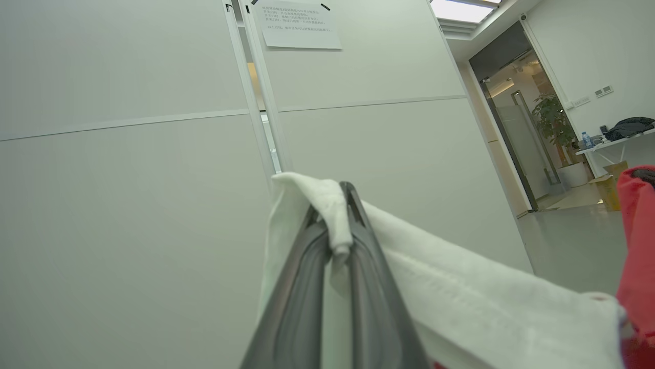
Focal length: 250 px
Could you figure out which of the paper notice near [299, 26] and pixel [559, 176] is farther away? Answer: Pixel [559, 176]
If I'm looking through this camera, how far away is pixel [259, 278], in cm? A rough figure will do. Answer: 65 cm
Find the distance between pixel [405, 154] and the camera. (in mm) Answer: 974 mm
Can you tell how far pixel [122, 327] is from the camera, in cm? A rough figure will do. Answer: 51 cm
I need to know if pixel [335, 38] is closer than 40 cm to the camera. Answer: No
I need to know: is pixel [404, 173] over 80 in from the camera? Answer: No
